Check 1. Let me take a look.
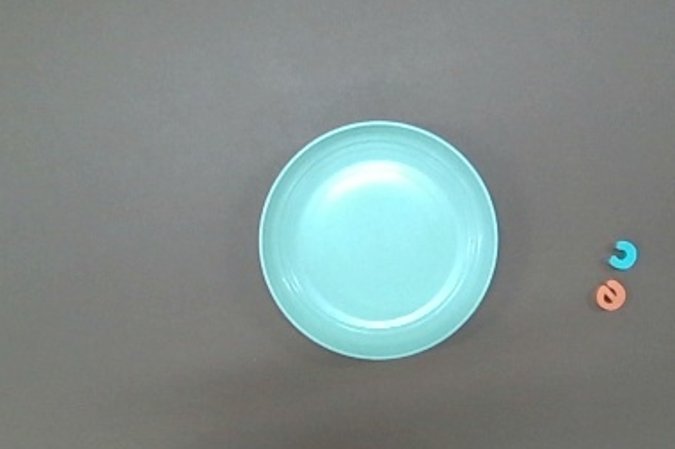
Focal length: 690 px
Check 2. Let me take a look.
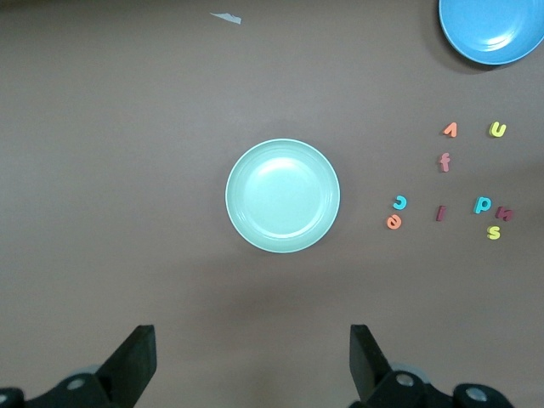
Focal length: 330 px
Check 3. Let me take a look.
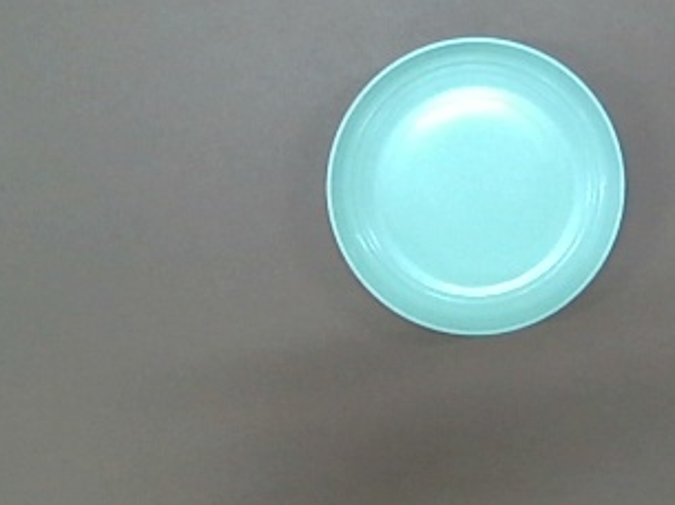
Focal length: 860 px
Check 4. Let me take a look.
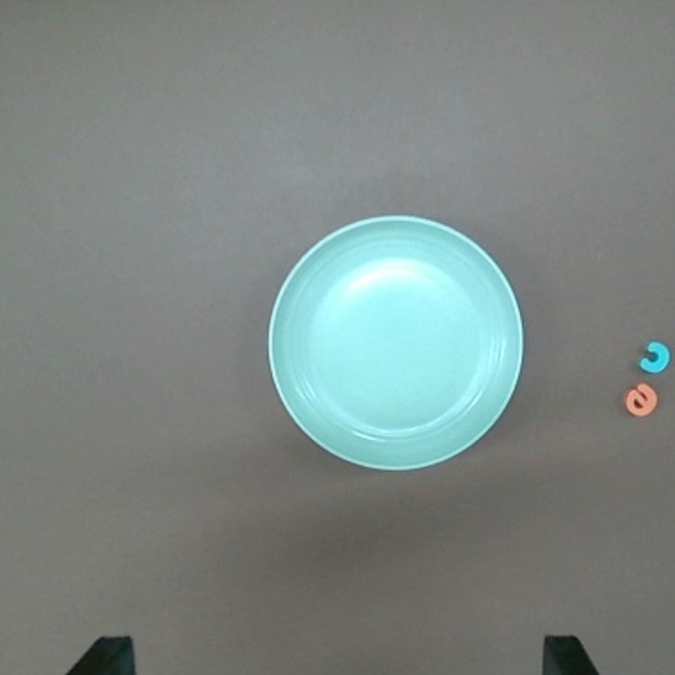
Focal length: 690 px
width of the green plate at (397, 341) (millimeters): 198
